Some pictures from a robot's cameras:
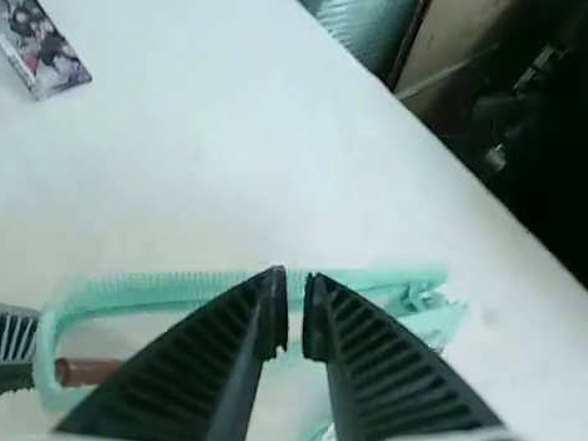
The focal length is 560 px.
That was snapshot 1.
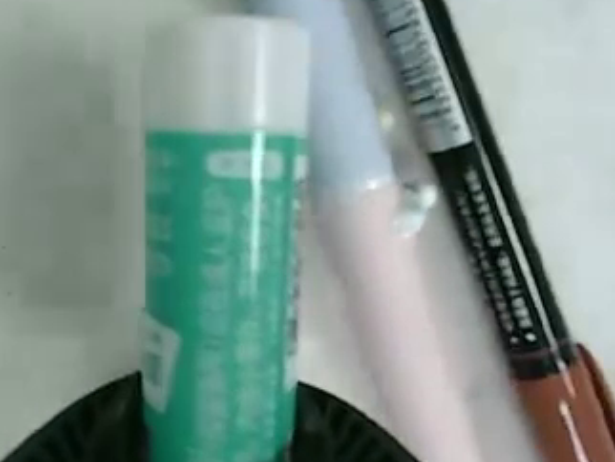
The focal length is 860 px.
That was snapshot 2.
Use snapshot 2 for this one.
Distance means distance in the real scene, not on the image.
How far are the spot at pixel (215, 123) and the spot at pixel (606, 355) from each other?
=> 104 mm
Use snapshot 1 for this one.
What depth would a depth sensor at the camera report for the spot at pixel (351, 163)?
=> 482 mm
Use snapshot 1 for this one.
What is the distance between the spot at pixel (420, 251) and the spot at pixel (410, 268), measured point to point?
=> 20 mm
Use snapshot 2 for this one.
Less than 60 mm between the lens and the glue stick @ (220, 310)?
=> no
